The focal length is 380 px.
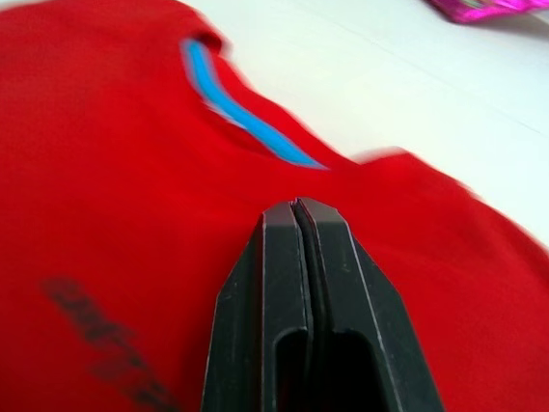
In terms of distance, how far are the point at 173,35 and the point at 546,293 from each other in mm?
179

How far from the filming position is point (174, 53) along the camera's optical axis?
0.168 m

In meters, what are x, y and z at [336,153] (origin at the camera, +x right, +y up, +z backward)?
(0.023, 0.020, -0.143)

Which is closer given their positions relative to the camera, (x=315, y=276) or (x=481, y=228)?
(x=315, y=276)

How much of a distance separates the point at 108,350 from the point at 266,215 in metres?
0.042

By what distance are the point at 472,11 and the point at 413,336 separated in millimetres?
438

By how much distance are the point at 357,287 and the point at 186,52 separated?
147 millimetres

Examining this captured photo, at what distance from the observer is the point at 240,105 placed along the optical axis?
156 millimetres

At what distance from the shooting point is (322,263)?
0.064m

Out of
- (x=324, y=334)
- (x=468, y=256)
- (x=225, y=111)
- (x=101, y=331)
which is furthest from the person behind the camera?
(x=225, y=111)

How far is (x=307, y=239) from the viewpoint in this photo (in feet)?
0.232

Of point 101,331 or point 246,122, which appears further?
point 246,122

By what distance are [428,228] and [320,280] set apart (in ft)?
0.220

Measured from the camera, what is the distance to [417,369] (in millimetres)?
54

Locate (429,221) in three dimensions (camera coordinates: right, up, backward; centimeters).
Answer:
(4.8, -0.5, -11.8)

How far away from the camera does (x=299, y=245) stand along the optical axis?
0.227 ft

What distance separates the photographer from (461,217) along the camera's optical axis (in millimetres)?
118

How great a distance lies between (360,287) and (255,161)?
7.9cm

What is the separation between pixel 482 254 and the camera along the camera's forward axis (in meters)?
0.111

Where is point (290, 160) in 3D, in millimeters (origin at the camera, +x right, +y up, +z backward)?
(6, 16, -136)

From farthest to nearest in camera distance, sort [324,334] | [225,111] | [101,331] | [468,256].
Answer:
[225,111] > [468,256] > [101,331] > [324,334]

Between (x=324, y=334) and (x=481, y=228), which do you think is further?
(x=481, y=228)

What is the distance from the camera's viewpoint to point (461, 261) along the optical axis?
10.8cm
